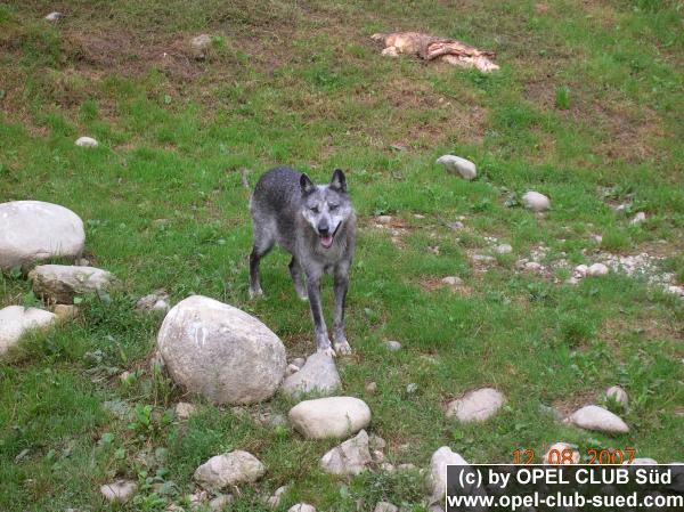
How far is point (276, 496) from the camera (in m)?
5.285
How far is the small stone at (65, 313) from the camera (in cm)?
736.7
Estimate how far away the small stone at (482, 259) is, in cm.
943.0
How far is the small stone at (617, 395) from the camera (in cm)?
637.3
